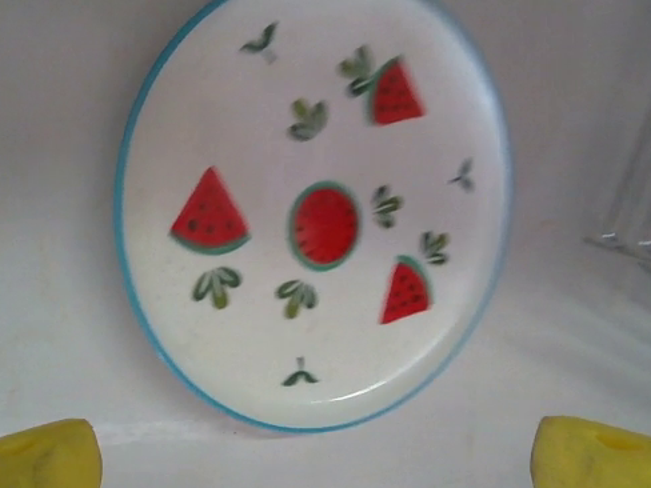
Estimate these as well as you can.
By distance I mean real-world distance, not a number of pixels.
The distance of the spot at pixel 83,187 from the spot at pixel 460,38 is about 19 cm.
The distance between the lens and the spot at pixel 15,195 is 18 cm.
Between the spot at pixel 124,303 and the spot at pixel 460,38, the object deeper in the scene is the spot at pixel 460,38.
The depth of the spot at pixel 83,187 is 19 cm.
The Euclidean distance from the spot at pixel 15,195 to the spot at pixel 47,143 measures 2 cm.
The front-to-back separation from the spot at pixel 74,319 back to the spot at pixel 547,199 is 14 cm.
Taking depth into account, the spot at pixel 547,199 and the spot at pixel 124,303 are 26 cm apart.
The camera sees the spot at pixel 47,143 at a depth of 19 cm.
